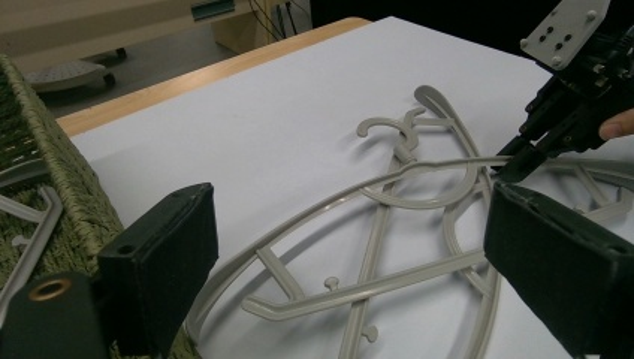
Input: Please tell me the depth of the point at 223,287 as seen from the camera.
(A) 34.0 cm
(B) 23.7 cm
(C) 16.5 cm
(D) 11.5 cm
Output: B
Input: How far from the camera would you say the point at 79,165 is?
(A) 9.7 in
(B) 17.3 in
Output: A
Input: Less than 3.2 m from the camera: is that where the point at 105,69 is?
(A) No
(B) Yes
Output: B
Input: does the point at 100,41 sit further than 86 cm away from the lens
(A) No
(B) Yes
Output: B
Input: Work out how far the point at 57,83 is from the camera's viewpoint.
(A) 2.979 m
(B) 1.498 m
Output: B
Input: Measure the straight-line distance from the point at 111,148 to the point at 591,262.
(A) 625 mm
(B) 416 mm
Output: B
